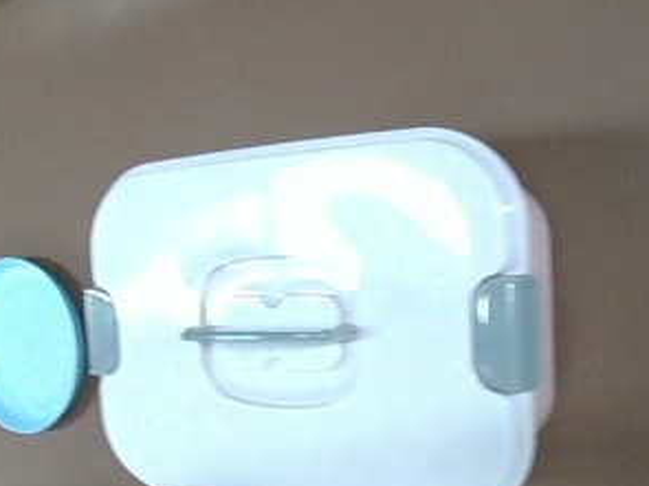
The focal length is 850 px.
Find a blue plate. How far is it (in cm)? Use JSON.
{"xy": [20, 324], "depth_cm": 88.4}
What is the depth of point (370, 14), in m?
0.660
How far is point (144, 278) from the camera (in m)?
0.603
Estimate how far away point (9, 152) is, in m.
0.885
